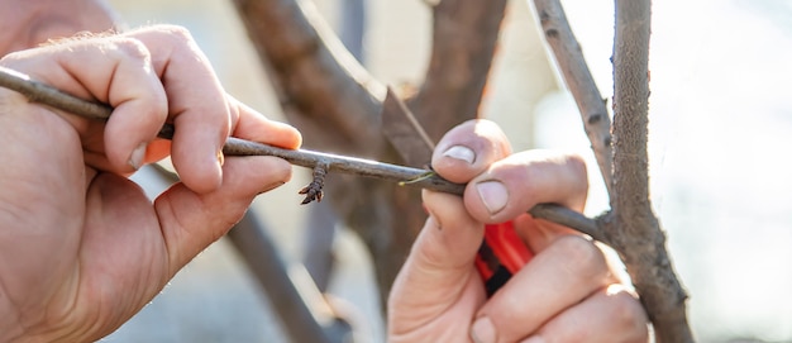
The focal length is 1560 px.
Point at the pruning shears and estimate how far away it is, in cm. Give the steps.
Location: (496, 236)
Edges: (385, 99), (514, 274)
Size in pixels = √((514 - 385)² + (274 - 99)²) = 217 px
True size ≈ 9.5 cm
Depth = focal length × true size / size in pixels = 1560 × 9.5 / 217 = 68.3 cm
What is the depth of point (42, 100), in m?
0.513
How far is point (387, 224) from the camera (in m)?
0.840
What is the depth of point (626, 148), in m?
0.582
